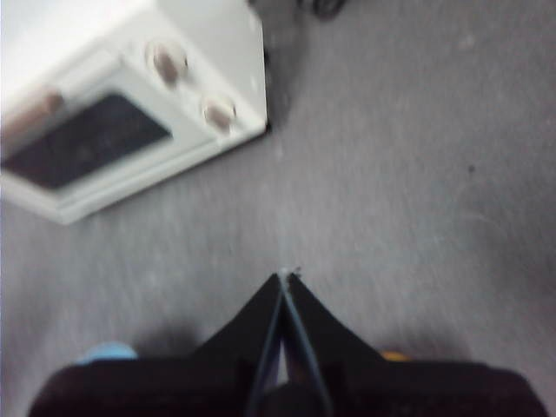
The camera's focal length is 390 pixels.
How far back from the lens is the surface at (x=441, y=253)? A rough figure will do.
around 0.31 meters
the camera and the bowl at (x=109, y=351) less than 0.6 meters apart? Return a boolean.
true
distance from camera to the surface at (x=234, y=85)? A rough figure will do.
around 0.40 meters
What's the depth to the surface at (x=280, y=161)? A rough figure will do.
around 0.44 meters
Work out how far the surface at (x=124, y=316) is from the camera's viewpoint. A rough figure will do.
around 0.45 meters
